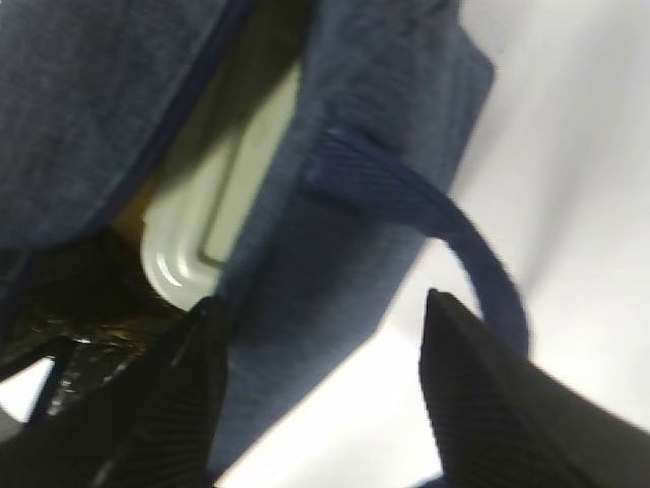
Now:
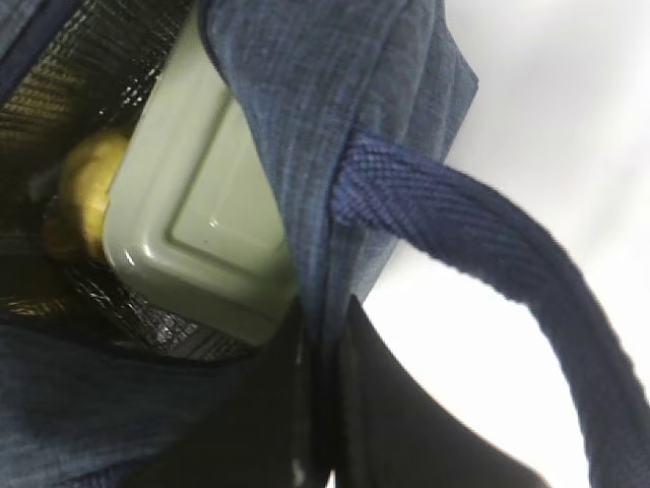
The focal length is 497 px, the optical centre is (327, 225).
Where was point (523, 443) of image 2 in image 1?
out of view
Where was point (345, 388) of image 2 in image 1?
on the gripper
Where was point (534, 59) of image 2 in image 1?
out of view
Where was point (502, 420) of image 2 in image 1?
out of view
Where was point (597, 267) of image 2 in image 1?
out of view
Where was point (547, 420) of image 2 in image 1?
out of view
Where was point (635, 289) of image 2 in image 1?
out of view
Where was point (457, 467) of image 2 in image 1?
on the gripper
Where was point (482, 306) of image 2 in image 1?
[618, 399]
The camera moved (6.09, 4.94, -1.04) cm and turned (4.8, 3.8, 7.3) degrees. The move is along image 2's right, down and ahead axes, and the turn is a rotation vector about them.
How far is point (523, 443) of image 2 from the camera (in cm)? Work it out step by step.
Same point in image 1: out of view, so can't triangulate
Depth ≈ 26.7 cm
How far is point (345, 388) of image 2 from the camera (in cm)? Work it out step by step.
Same point in image 1: it moves with the camera, so can't triangulate
Depth ≈ 8.0 cm
